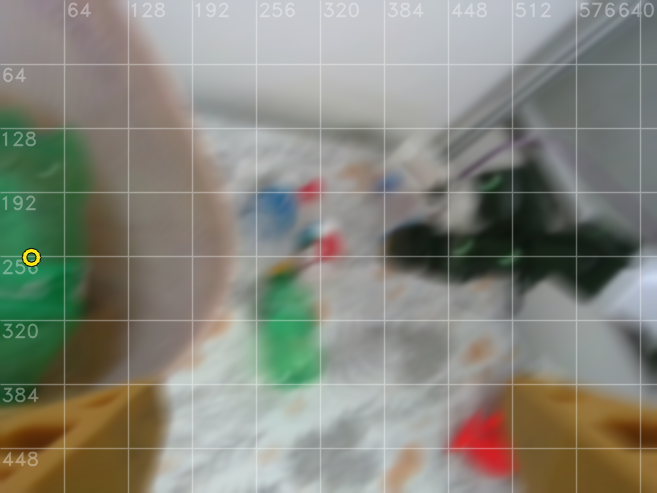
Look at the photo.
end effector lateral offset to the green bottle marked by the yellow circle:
13.6 centimeters left.
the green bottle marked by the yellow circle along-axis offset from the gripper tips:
9.1 centimeters.
